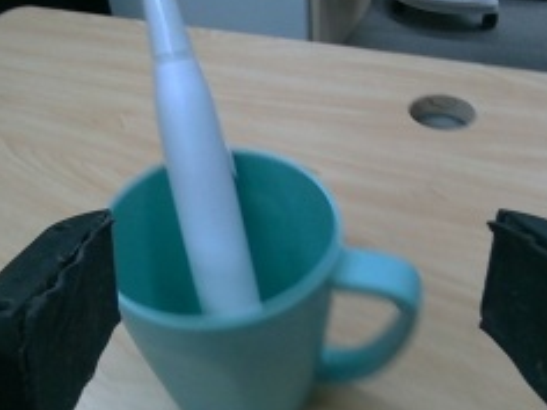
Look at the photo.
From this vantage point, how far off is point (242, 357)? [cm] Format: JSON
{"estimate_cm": 16.4}
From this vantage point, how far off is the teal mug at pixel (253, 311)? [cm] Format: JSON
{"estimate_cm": 14.9}
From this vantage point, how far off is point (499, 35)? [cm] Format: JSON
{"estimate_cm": 172.0}
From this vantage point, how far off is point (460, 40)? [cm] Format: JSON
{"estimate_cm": 172.1}
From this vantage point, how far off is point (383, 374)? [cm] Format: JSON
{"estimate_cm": 24.0}
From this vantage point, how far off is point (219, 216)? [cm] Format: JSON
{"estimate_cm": 17.8}
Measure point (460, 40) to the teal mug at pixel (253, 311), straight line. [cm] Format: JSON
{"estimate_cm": 179.5}
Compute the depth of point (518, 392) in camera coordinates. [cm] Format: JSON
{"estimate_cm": 22.9}
